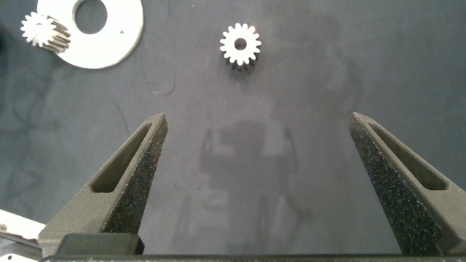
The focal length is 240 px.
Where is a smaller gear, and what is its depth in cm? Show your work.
Location: (242, 44)
Opposite edges: (232, 66), (247, 25)
Apparent size = √((247 − 232)² + (66 − 25)²) = 44 px
Real size ≈ 5.1 cm
Depth = focal length × real size / apparent size = 240 × 5.1 / 44 = 27.8 cm
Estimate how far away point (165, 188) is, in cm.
32.7
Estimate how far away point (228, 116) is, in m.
0.319
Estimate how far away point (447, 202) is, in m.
0.072
